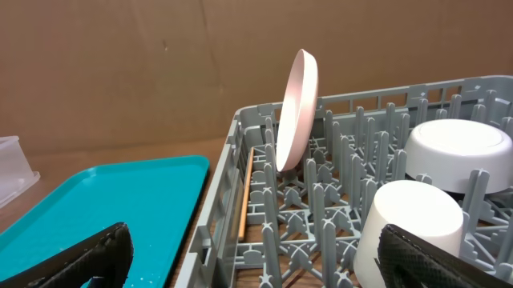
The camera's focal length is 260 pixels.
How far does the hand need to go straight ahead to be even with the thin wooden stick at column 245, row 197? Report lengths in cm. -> 23.7 cm
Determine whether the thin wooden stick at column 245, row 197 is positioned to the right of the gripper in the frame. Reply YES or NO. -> NO
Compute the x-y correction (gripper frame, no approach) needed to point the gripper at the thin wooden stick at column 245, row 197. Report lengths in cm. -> left 1.4 cm, then down 15.6 cm
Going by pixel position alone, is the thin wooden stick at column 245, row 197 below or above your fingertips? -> above
